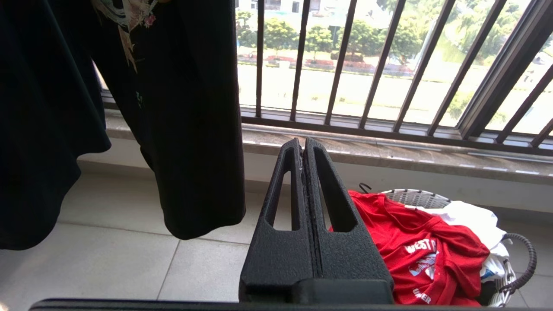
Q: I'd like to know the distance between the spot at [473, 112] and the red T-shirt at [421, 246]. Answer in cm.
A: 65.3 centimeters
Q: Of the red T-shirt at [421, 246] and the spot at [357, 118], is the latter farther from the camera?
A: yep
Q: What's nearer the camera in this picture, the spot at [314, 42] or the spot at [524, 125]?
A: the spot at [314, 42]
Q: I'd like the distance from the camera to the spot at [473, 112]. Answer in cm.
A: 101.0 centimeters
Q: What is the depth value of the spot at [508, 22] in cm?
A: 81.1 centimeters
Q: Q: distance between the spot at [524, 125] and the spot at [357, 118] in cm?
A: 61.7 centimeters
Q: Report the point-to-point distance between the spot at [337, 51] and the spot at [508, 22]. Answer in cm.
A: 49.4 centimeters
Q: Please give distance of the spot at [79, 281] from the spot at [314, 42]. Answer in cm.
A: 110.1 centimeters
